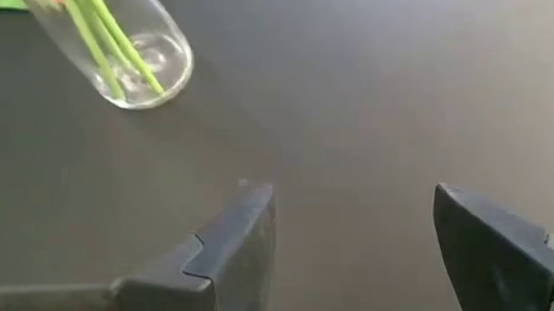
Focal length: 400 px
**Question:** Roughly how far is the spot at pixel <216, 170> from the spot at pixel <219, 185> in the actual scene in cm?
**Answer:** Roughly 1 centimetre in a straight line.

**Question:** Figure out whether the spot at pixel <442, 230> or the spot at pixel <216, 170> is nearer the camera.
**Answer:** Should be the spot at pixel <442, 230>.

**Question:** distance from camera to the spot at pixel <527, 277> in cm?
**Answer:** About 6 centimetres.

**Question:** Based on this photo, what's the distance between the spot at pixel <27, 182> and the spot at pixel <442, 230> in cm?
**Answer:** The distance is about 24 centimetres.

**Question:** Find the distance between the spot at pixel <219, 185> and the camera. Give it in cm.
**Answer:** It's 22 centimetres away.

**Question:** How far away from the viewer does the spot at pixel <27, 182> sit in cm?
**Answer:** I'd say 24 centimetres.

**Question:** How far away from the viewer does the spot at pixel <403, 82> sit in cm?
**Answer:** The camera is 22 centimetres from the spot at pixel <403, 82>.

